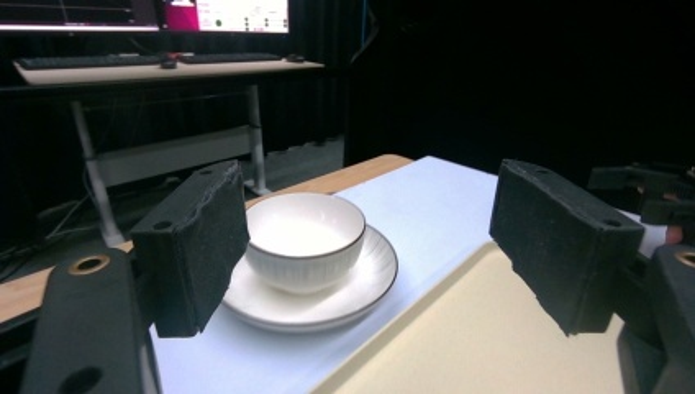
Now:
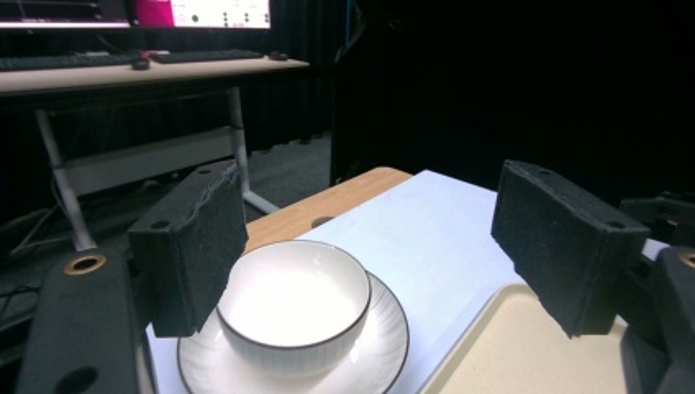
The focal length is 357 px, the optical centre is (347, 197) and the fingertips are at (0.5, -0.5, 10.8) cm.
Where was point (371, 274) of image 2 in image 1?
[369, 226]
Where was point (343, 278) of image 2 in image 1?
[344, 221]
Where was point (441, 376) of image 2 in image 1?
[423, 302]
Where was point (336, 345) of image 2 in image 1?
[334, 262]
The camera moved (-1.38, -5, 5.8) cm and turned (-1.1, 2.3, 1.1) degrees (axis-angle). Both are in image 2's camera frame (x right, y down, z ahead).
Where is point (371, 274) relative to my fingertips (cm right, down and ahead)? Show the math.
In image 1: (369, 226)
Lens distortion: small
With the camera's turn undone = (369, 226) rotated by (1.1, -2.3, -1.1) degrees = (355, 219)
Disparity in y = 219 - 274 = -55 px
Pixels from centre = 219 - 197 = 22 px
Depth = (focal length * move down - pixels from centre * move ahead) / disparity = (357 * (-5) - 22 * 5.8) / (-55) = (-1785 - 127.6) / (-55) = -1912.6 / (-55) = 34.8 cm
Right of the camera = (x - centre x) * depth / focal length = (371 - 347) * 34.8 / 357 = 2.3 cm
Down from the camera = (y - centre y) * depth / focal length = (274 - 197) * 34.8 / 357 = 7.5 cm
Offset = (right, down, depth) - fingertips = (2.3, 7.5, 34.8) - (0.5, -0.5, 10.8) = (1.8, 8.0, 24.0) cm
Would the fingertips close on that exact spot? no
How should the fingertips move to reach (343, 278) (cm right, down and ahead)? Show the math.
In image 1: (344, 221)
Lens distortion: small
With the camera's turn undone = (344, 221) rotated by (1.1, -2.3, -1.1) degrees = (330, 214)
Disparity in y = 214 - 278 = -64 px
Pixels from centre = 214 - 197 = 17 px
Depth = (focal length * move down - pixels from centre * move ahead) / disparity = (357 * (-5) - 17 * 5.8) / (-64) = (-1785 - 98.6) / (-64) = -1883.6 / (-64) = 29.4 cm
Right of the camera = (x - centre x) * depth / focal length = (343 - 347) * 29.4 / 357 = -0.3 cm
Down from the camera = (y - centre y) * depth / focal length = (278 - 197) * 29.4 / 357 = 6.7 cm
Offset = (right, down, depth) - fingertips = (-0.3, 6.7, 29.4) - (0.5, -0.5, 10.8) = (-0.8, 7.2, 18.6) cm
Would the fingertips close on that exact spot? no
